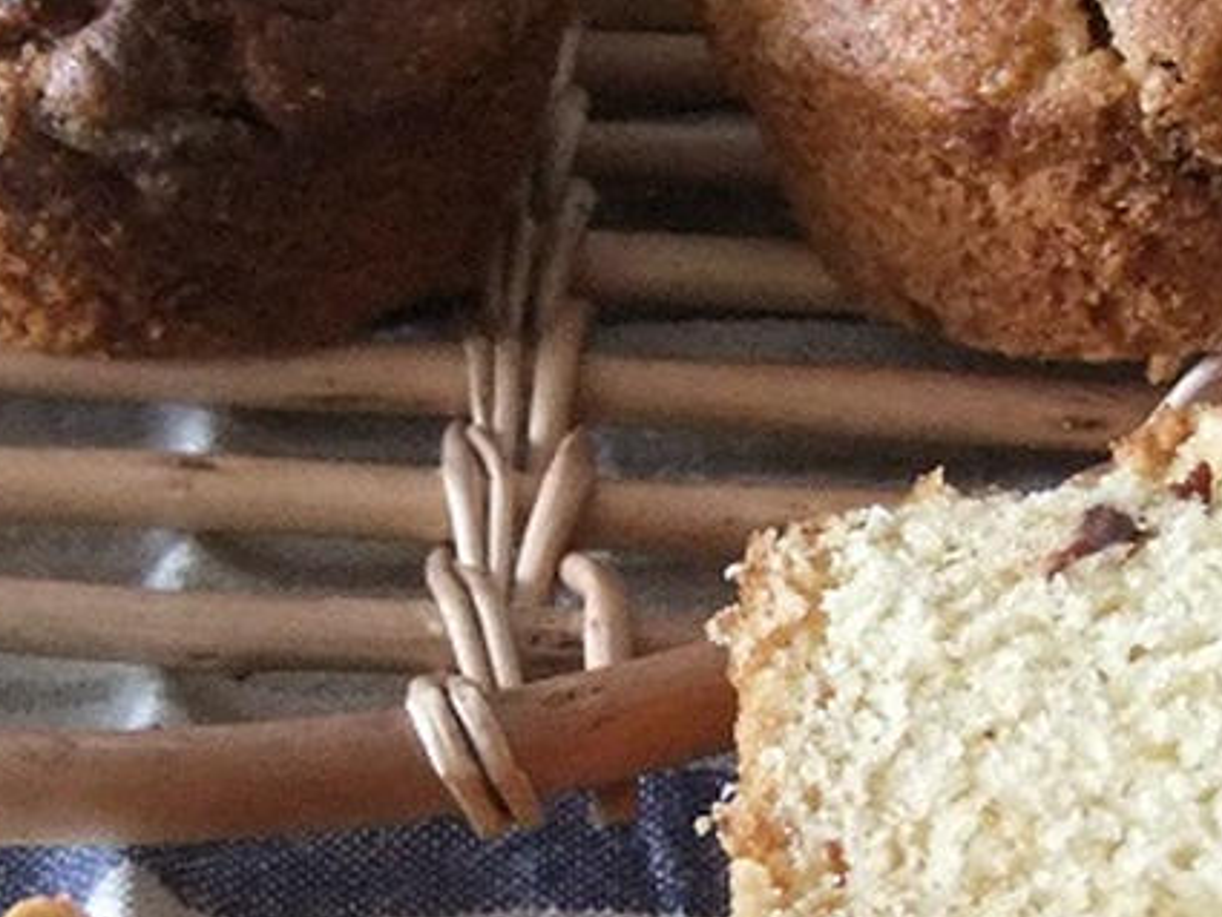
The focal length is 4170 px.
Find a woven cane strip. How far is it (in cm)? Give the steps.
Location: (484, 487)
Endpoints: (484, 826), (576, 33)
Apparent span = √((576 − 484)² + (826 − 33)²) = 798 px
Actual span ≈ 7.0 cm
Depth = focal length × actual span / apparent span = 4170 × 7.0 / 798 = 36.6 cm
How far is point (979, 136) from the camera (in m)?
0.358
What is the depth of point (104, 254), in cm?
36.9
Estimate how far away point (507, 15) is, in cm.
36.5
